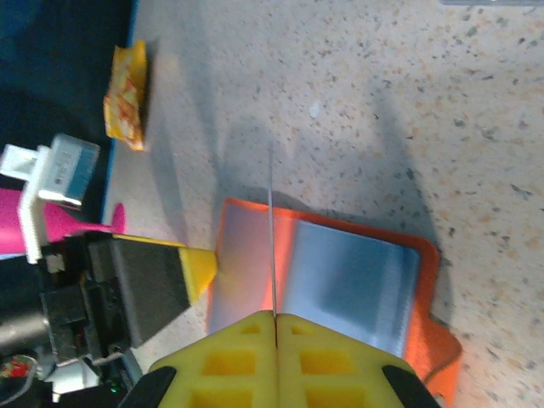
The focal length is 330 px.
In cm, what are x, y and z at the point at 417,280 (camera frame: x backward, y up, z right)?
(-13.0, -2.9, 5.7)

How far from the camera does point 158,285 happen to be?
0.18m

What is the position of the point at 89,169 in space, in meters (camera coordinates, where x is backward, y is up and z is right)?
(-0.207, 0.024, -0.115)

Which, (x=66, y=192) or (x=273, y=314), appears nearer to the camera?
(x=273, y=314)

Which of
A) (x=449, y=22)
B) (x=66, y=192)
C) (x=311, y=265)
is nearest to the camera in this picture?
(x=449, y=22)

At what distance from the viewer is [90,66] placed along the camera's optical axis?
563 mm

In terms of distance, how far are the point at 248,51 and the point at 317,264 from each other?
17.6cm

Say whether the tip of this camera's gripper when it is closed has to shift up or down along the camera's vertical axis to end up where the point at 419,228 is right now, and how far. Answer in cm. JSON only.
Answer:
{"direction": "up", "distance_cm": 2.6}

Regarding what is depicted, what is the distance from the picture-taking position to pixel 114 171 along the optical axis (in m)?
0.54

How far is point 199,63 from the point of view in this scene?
0.32 meters

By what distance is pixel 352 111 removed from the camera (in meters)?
0.17

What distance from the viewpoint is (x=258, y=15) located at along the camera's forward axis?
0.803ft

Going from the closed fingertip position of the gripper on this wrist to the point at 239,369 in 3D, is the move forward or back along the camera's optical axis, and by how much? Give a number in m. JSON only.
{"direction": "back", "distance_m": 0.020}

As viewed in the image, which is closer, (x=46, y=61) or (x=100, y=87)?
(x=46, y=61)

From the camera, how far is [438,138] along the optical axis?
0.437 ft

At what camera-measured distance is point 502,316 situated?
11.1cm

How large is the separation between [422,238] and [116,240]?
148mm

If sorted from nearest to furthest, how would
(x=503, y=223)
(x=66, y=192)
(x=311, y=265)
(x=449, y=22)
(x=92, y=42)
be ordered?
(x=503, y=223), (x=449, y=22), (x=311, y=265), (x=66, y=192), (x=92, y=42)

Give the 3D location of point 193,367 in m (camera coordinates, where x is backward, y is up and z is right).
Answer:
(-0.064, -0.031, -0.015)

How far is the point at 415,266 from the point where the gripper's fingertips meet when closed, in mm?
67

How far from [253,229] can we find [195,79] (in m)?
0.19

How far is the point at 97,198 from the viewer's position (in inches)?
24.18

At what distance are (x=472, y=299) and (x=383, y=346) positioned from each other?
3.8 cm

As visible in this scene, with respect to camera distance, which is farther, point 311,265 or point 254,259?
point 254,259

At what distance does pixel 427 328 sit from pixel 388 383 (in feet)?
0.27

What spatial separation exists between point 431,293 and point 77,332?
6.96 inches

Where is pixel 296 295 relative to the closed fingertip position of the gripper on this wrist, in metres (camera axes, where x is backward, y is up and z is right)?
(-0.080, -0.011, 0.011)
